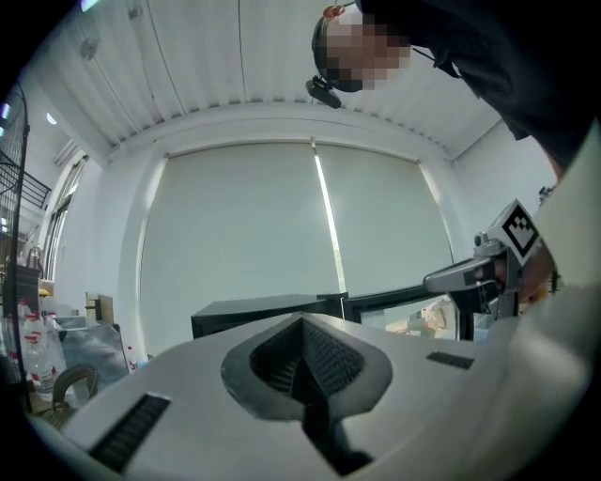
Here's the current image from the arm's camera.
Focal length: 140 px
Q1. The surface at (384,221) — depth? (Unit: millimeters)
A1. ~1340 millimeters

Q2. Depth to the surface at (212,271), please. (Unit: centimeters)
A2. ~100.9 centimeters

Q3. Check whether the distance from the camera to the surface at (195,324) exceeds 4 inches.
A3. yes

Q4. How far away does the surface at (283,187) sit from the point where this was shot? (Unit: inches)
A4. ~50.7 inches

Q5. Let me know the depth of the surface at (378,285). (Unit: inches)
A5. ~45.5 inches

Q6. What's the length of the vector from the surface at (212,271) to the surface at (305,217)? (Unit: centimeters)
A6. ~89.5 centimeters

